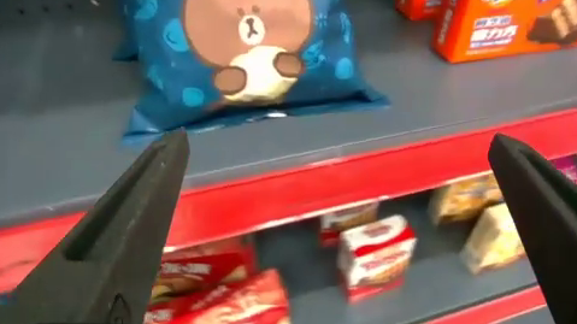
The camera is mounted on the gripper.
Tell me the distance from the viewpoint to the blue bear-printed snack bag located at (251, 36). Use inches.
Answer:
10.4
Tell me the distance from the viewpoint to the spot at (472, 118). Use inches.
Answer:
12.4
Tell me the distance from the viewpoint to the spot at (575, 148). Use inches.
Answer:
13.4
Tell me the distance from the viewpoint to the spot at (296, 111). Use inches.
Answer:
12.7
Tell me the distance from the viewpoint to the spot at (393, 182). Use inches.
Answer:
12.3
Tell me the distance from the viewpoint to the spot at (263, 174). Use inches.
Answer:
11.3
